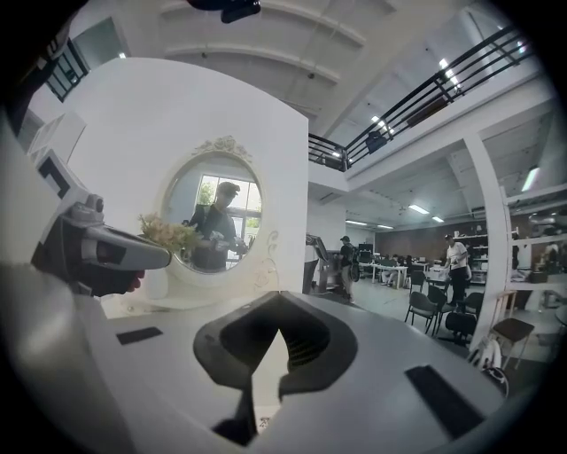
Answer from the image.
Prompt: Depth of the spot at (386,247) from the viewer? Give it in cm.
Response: That's 448.0 centimeters.

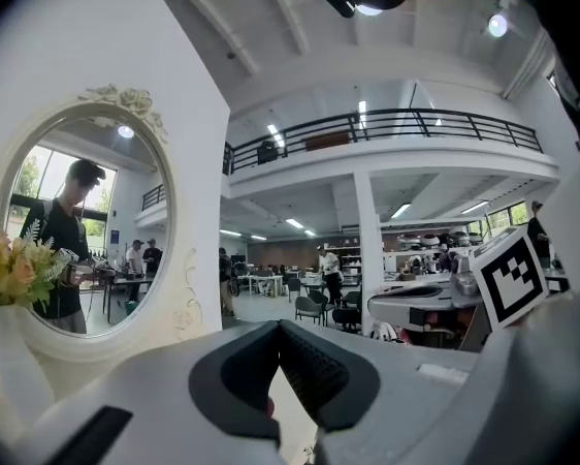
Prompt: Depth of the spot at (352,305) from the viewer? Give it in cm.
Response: That's 268.3 centimeters.

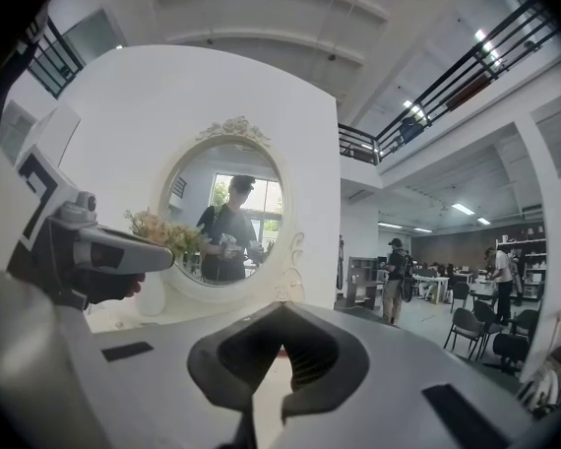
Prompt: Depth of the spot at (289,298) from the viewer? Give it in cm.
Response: That's 46.2 centimeters.

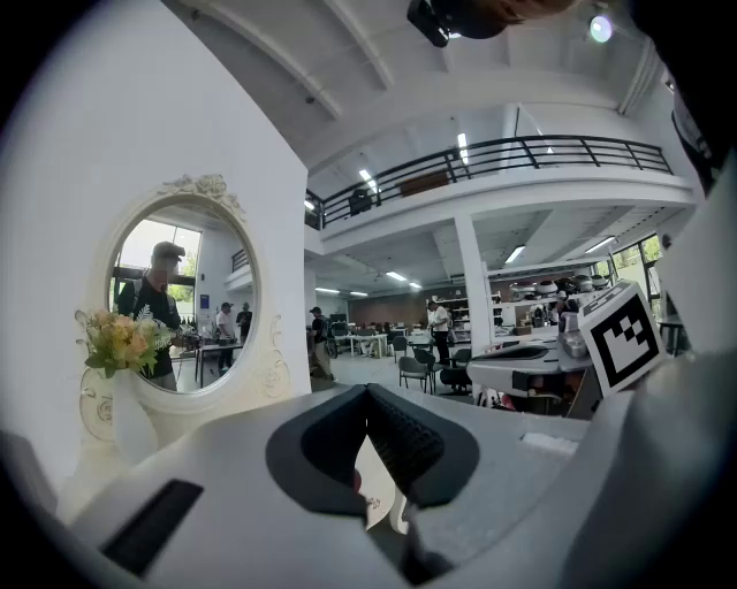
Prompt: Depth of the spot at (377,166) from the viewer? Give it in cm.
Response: That's 367.8 centimeters.

